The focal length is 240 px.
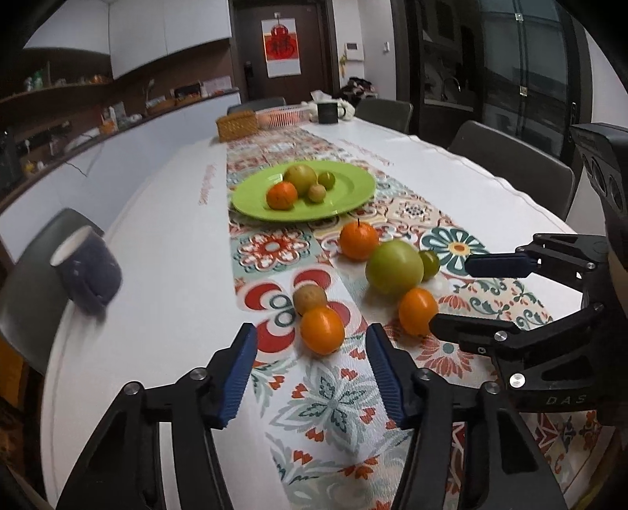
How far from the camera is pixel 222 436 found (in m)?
0.127

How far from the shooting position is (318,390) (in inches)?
5.95

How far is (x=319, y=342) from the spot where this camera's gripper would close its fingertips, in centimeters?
3.2

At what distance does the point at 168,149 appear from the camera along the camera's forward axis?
1.550 meters

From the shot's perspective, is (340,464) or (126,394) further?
(340,464)

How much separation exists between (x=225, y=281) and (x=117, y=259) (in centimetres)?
23.1

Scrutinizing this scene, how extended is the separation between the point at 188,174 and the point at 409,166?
0.546 metres

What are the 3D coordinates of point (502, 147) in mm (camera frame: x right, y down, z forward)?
(481, -301, 406)

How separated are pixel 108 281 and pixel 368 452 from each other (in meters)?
0.323

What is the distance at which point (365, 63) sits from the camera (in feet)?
5.617

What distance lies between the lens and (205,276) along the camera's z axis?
0.812ft

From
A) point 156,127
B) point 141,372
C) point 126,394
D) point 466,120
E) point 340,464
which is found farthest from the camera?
point 466,120

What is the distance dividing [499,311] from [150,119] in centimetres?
222.3

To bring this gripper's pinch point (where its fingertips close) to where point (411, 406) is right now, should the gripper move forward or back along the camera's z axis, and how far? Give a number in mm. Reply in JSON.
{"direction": "back", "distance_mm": 66}

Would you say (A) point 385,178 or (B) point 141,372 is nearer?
(B) point 141,372

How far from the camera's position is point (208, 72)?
4.730ft

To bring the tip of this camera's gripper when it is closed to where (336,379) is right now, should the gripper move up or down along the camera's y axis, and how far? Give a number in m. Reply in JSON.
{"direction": "down", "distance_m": 0.045}

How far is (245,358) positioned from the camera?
0.326 feet

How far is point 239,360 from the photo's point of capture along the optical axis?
0.302 ft

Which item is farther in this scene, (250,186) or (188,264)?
(250,186)

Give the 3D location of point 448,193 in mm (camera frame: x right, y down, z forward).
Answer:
(234, -125, 351)

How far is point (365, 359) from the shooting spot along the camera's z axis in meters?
0.166

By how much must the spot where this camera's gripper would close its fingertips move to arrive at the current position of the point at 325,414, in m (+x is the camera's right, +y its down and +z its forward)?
(0.009, 0.062, 0.007)

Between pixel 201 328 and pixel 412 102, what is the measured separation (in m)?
2.226

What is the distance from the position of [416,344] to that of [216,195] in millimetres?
399

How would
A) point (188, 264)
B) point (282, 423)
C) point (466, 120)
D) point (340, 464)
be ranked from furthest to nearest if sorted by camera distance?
1. point (466, 120)
2. point (188, 264)
3. point (282, 423)
4. point (340, 464)

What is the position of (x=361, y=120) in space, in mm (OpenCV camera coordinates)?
(225, -654, 920)
